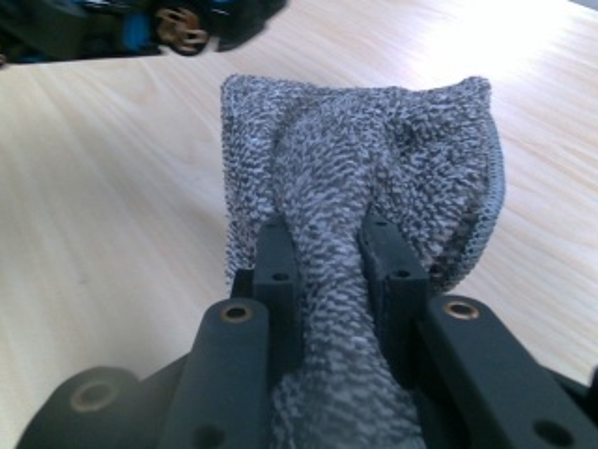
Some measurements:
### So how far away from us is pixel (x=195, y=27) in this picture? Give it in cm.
14.3 cm.

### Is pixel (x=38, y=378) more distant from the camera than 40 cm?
No.

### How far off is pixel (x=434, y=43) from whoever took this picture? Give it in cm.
33.0 cm.

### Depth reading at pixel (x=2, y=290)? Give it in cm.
20.6 cm.

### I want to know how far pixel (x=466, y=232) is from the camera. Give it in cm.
10.9 cm.

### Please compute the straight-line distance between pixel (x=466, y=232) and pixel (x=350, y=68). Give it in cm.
23.9 cm.

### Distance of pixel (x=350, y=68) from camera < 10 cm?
No.

